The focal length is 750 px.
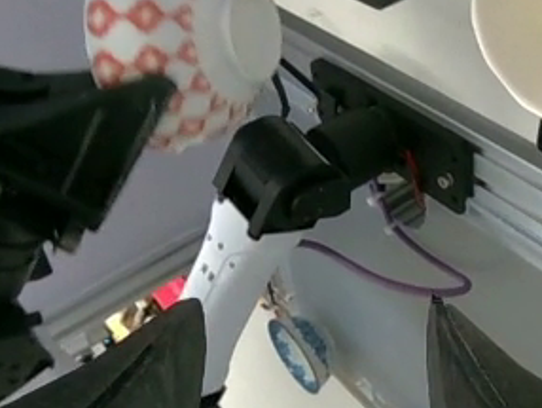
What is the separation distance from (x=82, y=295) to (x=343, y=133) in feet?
1.467

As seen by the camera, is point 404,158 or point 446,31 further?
point 404,158

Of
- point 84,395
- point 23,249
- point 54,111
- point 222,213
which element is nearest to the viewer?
point 84,395

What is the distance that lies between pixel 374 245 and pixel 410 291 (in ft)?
0.215

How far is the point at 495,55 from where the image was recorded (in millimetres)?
316

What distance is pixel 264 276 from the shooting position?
61.4 cm

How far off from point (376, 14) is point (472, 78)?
10.8 centimetres

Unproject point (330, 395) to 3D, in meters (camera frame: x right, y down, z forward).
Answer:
(0.096, 0.304, 1.170)

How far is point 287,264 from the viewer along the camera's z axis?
1.050 m

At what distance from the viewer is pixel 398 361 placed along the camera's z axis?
0.862 m

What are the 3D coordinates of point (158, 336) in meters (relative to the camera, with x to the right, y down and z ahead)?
(-0.018, 0.021, 0.121)

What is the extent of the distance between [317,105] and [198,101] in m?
0.370

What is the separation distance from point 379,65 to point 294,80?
0.148m

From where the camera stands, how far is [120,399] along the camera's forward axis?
9.6 cm

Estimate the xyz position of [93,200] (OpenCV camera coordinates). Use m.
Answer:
(-0.087, -0.002, 0.377)

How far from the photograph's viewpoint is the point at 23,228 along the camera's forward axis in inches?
15.03

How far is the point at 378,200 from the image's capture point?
70.2 centimetres

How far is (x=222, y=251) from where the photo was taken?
1.963 ft

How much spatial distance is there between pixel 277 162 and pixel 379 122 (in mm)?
108

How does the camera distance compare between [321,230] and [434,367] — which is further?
[321,230]

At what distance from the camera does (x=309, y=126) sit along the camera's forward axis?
0.766 metres

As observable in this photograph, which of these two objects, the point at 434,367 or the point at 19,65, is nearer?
the point at 434,367

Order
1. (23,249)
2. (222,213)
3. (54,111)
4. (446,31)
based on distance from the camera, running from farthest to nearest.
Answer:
(222,213)
(446,31)
(23,249)
(54,111)
